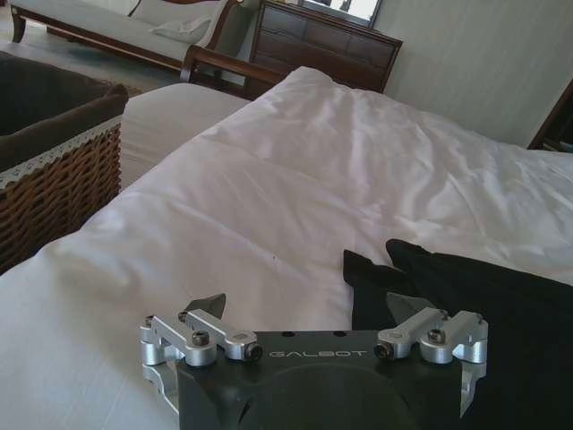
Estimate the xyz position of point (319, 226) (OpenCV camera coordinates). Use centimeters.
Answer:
(3.6, 0.7, 41.1)

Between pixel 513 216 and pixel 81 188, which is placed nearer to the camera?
pixel 81 188

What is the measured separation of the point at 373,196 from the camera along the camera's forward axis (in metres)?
0.567

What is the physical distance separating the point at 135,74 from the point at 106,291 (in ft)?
10.739

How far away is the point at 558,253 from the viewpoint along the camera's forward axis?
0.546 meters

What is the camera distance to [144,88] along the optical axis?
273.6 cm

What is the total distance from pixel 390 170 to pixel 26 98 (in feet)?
1.999

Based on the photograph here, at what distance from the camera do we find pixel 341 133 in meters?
0.796

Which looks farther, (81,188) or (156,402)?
(81,188)

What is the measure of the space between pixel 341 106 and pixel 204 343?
3.410ft

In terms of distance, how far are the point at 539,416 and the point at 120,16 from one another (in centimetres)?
341.6

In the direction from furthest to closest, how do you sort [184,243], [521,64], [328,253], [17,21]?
[521,64], [17,21], [328,253], [184,243]

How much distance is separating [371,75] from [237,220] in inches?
113.11

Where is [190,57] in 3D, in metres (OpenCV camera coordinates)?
(-0.438, -0.724, 1.569)

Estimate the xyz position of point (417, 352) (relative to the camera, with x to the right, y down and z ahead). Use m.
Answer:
(0.048, 0.050, 0.132)

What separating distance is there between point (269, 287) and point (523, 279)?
29.3cm

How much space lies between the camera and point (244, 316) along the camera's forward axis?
0.863ft

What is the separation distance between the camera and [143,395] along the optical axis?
0.560ft

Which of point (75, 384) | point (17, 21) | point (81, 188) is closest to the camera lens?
point (75, 384)

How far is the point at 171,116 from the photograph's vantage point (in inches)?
43.32

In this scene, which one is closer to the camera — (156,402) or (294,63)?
(156,402)

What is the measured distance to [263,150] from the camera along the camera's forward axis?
53.4 cm

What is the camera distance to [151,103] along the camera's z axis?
1162 millimetres
